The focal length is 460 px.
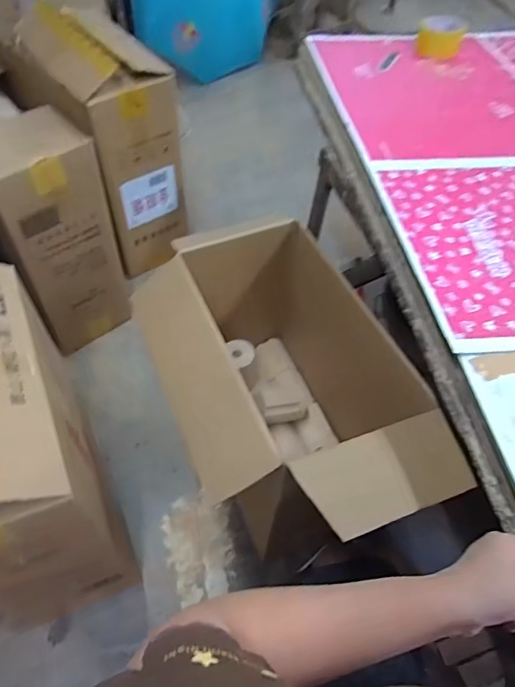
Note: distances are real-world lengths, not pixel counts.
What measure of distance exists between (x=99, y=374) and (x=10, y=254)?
455 mm

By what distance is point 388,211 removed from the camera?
2.536ft

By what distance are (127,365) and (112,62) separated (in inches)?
30.94

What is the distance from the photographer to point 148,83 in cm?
129.3

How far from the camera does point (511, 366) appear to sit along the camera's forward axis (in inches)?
23.37

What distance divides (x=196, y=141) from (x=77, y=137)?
1213 millimetres

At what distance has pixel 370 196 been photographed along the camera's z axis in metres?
0.829

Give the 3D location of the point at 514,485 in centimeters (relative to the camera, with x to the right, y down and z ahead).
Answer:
(28.2, 16.0, 50.6)

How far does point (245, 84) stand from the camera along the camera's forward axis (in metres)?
2.227

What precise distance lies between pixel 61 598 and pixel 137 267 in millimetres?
1088

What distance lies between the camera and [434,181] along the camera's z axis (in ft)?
2.714

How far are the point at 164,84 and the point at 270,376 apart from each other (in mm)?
834

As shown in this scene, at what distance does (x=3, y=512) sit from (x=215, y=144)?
2003 mm

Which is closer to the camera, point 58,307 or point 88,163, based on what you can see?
point 88,163

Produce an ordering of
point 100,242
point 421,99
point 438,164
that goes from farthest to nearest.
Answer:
point 100,242, point 421,99, point 438,164

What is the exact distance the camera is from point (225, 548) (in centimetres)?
106.6

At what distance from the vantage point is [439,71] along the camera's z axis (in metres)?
1.084

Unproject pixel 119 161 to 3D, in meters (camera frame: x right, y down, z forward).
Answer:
(-0.395, -0.502, 1.373)

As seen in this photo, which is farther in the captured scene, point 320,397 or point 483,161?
point 320,397

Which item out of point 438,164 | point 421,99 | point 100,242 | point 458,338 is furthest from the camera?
point 100,242

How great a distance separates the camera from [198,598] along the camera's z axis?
98.9 cm

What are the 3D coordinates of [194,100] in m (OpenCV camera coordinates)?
(-0.294, -1.072, 2.245)

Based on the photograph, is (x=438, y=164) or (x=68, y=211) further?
(x=68, y=211)
